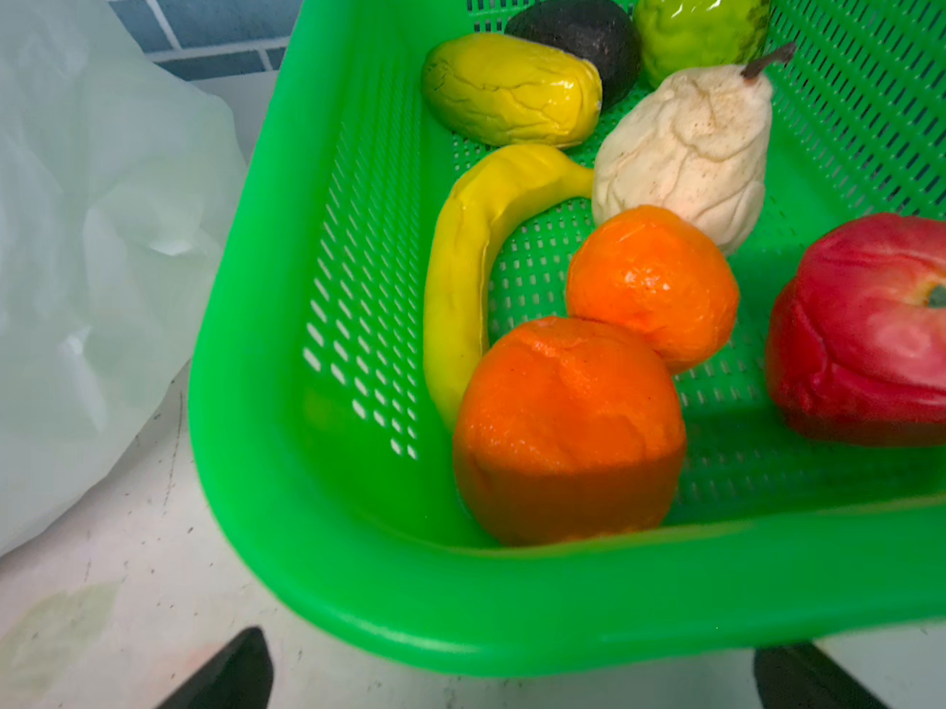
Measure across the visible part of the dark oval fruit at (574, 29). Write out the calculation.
True span: about 6.6 cm
Endpoints: (540, 3), (638, 77)
Span in pixels = sqrt((638 - 540)^2 + (77 - 3)^2) = 123 px
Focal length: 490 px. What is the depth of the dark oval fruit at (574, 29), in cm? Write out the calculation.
Depth = focal length * true span / span in pixels = 490 * 6.6 / 123 = 26.3 cm
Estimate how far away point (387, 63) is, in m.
0.25
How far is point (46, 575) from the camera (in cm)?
17.8
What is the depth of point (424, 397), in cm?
17.7
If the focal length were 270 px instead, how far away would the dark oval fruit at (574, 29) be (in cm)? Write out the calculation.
Depth = focal length * true span / span in pixels = 270 * 6.6 / 123 = 14.5 cm
